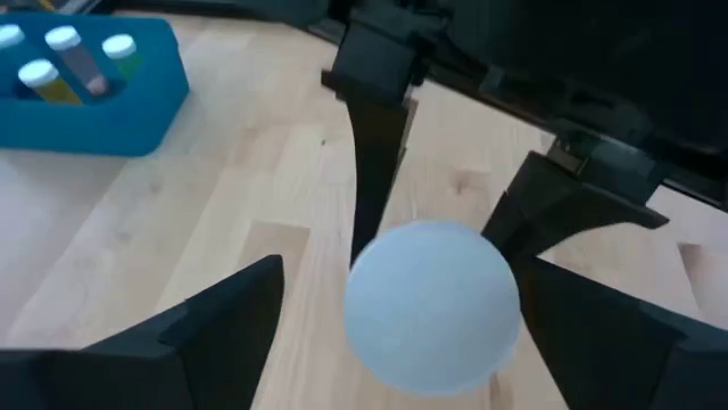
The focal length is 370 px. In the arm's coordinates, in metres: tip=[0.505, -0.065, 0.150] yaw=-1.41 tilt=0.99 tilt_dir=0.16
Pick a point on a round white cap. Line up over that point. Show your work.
Round white cap: at (36, 73)
Going straight down, the gripper lands at: (401, 272)
Error right in the picture ≈ -0.292 m
Error up in the picture ≈ 0.226 m
Picture right, in the arm's axes = (cos(yaw), sin(yaw)) = (cos(-1.41), sin(-1.41)) = (0.160, -0.987)
Picture up, in the arm's axes = (-sin(yaw), cos(yaw)) = (0.987, 0.160)
Move = error right × picture right + error up × picture up = -0.292 × (0.160, -0.987) + 0.226 × (0.987, 0.160) = (0.176, 0.324) m
Target = tip + move = (0.505, -0.065) + (0.176, 0.324) = (0.681, 0.259) m
Distance to move = √(0.176² + 0.324²) = 0.369 m
Lined up to begin with (within 0.02 m)? 0.369 ≥ 0.02, so no
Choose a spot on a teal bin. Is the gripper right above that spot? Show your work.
Teal bin: at (117, 125)
Going straight down, the gripper lands at: (401, 272)
Error right in the picture ≈ -0.219 m
Error up in the picture ≈ 0.186 m
Picture right, in the arm's axes = (cos(yaw), sin(yaw)) = (cos(-1.41), sin(-1.41)) = (0.160, -0.987)
Picture up, in the arm's axes = (-sin(yaw), cos(yaw)) = (0.987, 0.160)
Move = error right × picture right + error up × picture up = -0.219 × (0.160, -0.987) + 0.186 × (0.987, 0.160) = (0.149, 0.246) m
Target = tip + move = (0.505, -0.065) + (0.149, 0.246) = (0.654, 0.181) m
Distance to move = √(0.149² + 0.246²) = 0.288 m
Lined up (within 0.02 m)? 0.288 ≥ 0.02, so no
